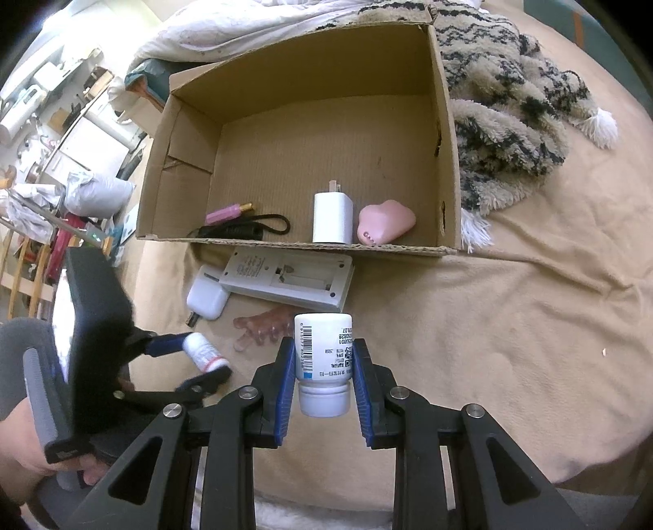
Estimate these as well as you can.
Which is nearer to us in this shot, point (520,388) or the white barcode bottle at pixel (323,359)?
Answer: The white barcode bottle at pixel (323,359)
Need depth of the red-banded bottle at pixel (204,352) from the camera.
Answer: Approximately 20.7 cm
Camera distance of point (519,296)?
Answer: Approximately 16.5 cm
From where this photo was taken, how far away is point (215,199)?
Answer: Approximately 29.0 cm
